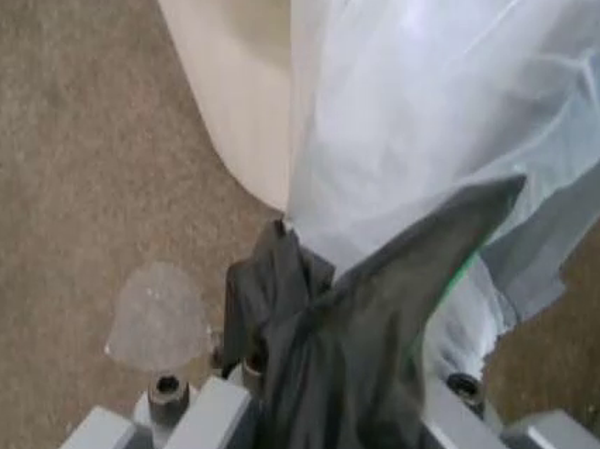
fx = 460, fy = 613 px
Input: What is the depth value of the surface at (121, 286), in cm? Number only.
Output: 35.7
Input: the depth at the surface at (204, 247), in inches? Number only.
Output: 14.5
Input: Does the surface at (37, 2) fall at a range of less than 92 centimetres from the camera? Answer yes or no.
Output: Yes
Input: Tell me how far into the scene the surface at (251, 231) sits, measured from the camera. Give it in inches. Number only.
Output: 14.7
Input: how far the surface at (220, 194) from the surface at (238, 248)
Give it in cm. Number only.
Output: 3.8
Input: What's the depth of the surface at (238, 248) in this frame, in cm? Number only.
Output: 36.9
